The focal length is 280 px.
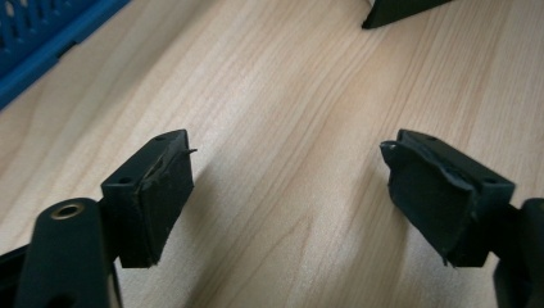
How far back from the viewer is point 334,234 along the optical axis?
97mm

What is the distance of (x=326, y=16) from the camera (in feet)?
0.46

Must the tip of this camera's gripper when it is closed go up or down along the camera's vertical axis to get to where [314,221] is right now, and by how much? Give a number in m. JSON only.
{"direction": "down", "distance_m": 0.029}

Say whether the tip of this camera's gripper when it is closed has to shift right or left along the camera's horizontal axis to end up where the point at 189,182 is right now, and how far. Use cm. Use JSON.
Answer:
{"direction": "left", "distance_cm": 3.3}

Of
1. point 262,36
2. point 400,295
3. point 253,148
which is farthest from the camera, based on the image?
point 262,36

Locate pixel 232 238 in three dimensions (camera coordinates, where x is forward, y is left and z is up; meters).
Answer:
(0.097, 0.014, -0.029)

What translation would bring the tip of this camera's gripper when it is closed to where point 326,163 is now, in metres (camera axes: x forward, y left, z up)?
(0.000, -0.016, -0.008)

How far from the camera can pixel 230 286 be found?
0.09 metres

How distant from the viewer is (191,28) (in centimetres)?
13.5

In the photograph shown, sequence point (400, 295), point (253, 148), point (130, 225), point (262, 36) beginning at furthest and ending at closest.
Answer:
point (262, 36), point (253, 148), point (400, 295), point (130, 225)

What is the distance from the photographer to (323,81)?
12.3 cm

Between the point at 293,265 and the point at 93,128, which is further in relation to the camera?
the point at 93,128

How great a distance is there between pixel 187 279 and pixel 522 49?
17.7 cm

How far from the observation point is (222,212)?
100 mm

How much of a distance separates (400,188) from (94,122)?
11.9cm

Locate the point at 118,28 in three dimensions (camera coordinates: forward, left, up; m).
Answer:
(0.135, 0.075, 0.061)

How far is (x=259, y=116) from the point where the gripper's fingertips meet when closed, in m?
0.02

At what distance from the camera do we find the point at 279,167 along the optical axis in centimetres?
10.7

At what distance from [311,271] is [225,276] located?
29 mm

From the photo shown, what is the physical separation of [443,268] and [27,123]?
168 mm

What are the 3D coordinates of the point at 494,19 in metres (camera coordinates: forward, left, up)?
(0.138, -0.111, 0.067)

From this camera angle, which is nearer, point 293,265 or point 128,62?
point 293,265

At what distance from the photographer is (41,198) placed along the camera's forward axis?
0.335ft

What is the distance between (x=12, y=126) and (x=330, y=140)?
130mm

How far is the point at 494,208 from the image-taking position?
0.06 meters

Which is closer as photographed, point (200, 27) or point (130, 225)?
point (130, 225)
